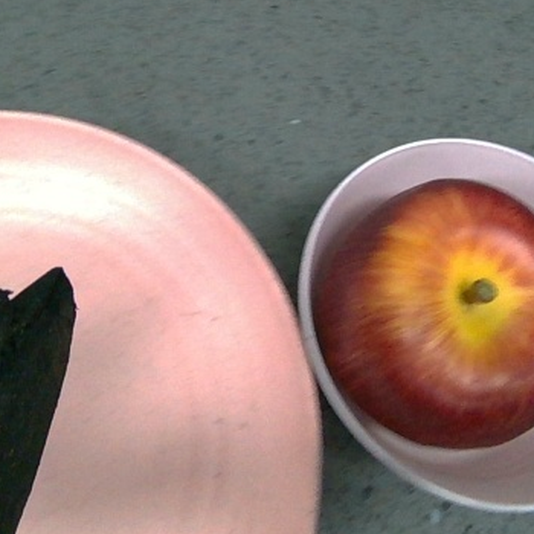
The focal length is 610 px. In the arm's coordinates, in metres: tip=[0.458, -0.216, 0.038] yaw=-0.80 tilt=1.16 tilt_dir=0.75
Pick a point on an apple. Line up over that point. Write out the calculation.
Apple: at (449, 310)
Spot straight below the gripper: (264, 451)
Gap right in the image ≈ 0.046 m
Gap up in the image ≈ 0.025 m
Image right, in the arm's axes = (cos(yaw), sin(yaw)) = (cos(-0.80), sin(-0.80)) = (0.697, -0.717)
Image up, in the arm's axes = (-sin(yaw), cos(yaw)) = (0.717, 0.697)
Move = gap right × image right + gap up × image up = 0.046 × (0.697, -0.717) + 0.025 × (0.717, 0.697) = (0.050, -0.016) m
Goal = tip + move = (0.458, -0.216) + (0.050, -0.016) = (0.508, -0.232) m
Length of the move = √(0.050² + (-0.016)²) = 0.052 m
Already lined up (within 0.02 m)? 0.052 ≥ 0.02, so no
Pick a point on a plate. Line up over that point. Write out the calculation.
Plate: at (84, 247)
Spot straight below the gripper: (264, 451)
Gap right in the image ≈ -0.068 m
Gap up in the image ≈ 0.068 m
Image right, in the arm's axes = (cos(yaw), sin(yaw)) = (cos(-0.80), sin(-0.80)) = (0.697, -0.717)
Image up, in the arm's axes = (-sin(yaw), cos(yaw)) = (0.717, 0.697)
Move = gap right × image right + gap up × image up = -0.068 × (0.697, -0.717) + 0.068 × (0.717, 0.697) = (0.001, 0.096) m
Goal = tip + move = (0.458, -0.216) + (0.001, 0.096) = (0.459, -0.120) m
Length of the move = √(0.001² + 0.096²) = 0.096 m
Already lined up (within 0.02 m)? 0.096 ≥ 0.02, so no
